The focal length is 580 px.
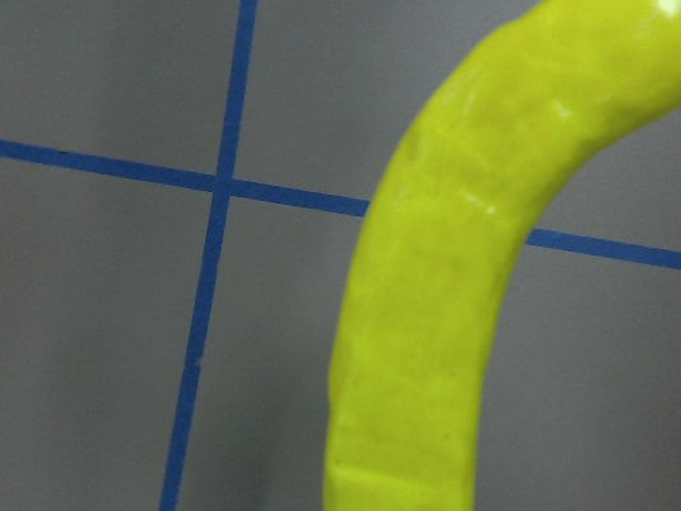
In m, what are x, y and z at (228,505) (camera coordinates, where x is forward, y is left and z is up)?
(0.330, 0.064, -0.143)

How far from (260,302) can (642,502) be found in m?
0.244

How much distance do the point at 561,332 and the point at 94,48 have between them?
12.34 inches

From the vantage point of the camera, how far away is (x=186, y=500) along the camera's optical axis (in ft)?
1.085

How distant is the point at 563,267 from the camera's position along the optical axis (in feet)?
1.080

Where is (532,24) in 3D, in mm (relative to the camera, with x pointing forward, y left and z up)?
(102, -33, 40)

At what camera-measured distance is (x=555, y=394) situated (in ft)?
1.072

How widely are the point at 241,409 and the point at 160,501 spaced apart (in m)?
0.071

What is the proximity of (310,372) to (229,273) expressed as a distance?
0.240 feet

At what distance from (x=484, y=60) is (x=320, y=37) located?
0.254 meters

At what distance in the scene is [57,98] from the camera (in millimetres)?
342

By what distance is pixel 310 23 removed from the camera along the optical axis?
339mm

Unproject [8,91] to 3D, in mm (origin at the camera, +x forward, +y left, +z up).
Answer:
(343, 193, 95)

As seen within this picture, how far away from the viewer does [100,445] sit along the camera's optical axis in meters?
0.333

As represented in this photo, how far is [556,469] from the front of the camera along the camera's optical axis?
32.5 cm

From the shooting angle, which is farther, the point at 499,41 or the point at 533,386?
the point at 533,386

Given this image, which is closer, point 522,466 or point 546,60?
point 546,60

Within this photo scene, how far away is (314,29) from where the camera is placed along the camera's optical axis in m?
0.339

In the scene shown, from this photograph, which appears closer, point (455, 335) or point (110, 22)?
point (455, 335)

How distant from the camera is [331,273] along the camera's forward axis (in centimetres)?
33.3

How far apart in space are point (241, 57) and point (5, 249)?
0.577ft
